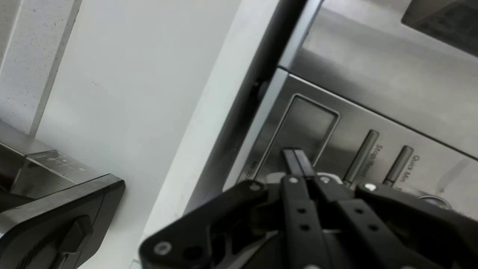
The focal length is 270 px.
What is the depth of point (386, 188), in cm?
11.7
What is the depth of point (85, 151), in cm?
56.6
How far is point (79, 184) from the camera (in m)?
0.45
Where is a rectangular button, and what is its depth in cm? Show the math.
Location: (407, 150)
Edges: (390, 181), (409, 146)
Apparent size = √((409 - 390)² + (181 - 146)²) = 40 px
Physical size ≈ 2.3 cm
Distance from the camera = focal length × physical size / apparent size = 270 × 2.3 / 40 = 15.5 cm
